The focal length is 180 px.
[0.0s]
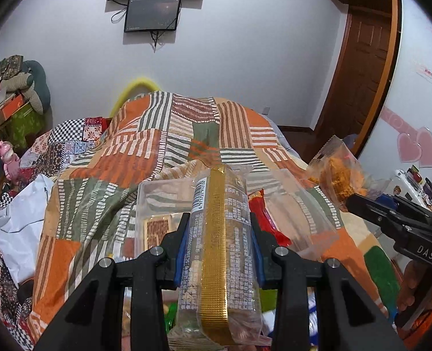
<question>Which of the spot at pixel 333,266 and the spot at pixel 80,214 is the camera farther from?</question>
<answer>The spot at pixel 80,214</answer>
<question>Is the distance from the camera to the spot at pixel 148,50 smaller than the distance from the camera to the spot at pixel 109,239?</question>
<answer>No</answer>
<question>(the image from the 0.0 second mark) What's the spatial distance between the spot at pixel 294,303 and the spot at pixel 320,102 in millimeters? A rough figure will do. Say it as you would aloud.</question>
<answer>Two thousand four hundred eighty-two millimetres</answer>
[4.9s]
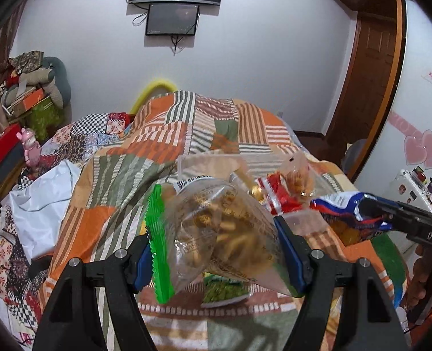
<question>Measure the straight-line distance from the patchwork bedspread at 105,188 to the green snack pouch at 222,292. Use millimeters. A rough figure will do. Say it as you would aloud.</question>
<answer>Two hundred eighty-four millimetres</answer>
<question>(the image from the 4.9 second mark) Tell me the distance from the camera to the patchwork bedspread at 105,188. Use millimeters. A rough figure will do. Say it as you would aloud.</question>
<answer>Three hundred one millimetres</answer>
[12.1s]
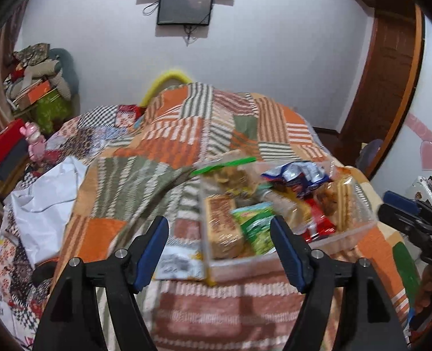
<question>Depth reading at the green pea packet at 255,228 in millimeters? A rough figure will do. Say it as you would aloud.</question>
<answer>One hundred ninety-one millimetres</answer>
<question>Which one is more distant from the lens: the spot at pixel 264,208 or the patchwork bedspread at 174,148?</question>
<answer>The patchwork bedspread at 174,148</answer>
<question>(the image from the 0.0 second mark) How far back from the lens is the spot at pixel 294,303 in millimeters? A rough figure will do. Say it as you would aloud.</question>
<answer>Forty-seven millimetres</answer>
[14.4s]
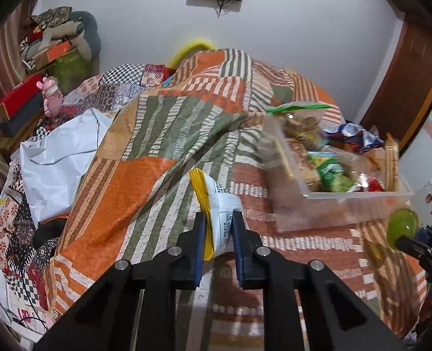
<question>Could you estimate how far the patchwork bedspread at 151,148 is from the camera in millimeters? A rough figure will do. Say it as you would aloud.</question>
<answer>Two hundred twenty-six millimetres</answer>
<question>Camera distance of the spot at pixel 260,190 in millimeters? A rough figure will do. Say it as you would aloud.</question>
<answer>Two hundred seventeen millimetres</answer>
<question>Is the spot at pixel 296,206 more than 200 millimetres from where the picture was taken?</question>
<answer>No</answer>
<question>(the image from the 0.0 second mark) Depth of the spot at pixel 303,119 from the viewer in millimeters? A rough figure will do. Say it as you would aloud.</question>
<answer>Two thousand sixty-eight millimetres</answer>
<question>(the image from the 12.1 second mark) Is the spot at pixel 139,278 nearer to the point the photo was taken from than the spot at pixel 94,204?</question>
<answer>Yes</answer>
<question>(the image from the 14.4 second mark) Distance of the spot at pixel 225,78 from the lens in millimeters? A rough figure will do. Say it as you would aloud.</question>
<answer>Four hundred sixty-three millimetres</answer>
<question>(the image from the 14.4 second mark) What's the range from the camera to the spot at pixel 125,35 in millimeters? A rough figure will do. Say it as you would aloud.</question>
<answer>Nine hundred forty-seven millimetres</answer>
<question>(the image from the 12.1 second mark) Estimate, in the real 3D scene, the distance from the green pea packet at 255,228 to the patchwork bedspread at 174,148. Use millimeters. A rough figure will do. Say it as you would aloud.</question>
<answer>Three hundred eleven millimetres</answer>
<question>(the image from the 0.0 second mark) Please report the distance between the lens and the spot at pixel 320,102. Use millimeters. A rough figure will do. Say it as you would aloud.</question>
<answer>One thousand eight hundred eighty millimetres</answer>
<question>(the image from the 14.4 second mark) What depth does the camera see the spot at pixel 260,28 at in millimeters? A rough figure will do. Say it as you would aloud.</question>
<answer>One thousand twenty-eight millimetres</answer>
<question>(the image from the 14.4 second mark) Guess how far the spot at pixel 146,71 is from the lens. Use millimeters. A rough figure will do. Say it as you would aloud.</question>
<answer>Seven hundred twenty-three millimetres</answer>
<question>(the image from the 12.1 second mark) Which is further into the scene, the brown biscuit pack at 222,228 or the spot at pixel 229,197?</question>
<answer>The spot at pixel 229,197</answer>
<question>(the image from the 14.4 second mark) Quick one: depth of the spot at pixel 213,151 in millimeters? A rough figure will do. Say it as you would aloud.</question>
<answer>Two hundred forty-four millimetres</answer>
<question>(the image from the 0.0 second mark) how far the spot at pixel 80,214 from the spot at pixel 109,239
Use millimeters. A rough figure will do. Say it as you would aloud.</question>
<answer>Sixty-eight millimetres</answer>
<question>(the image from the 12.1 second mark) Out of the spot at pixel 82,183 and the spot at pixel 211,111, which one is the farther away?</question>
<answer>The spot at pixel 211,111</answer>
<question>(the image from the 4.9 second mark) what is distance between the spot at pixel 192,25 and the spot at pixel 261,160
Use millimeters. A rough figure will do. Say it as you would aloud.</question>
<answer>One thousand three hundred twenty-nine millimetres</answer>
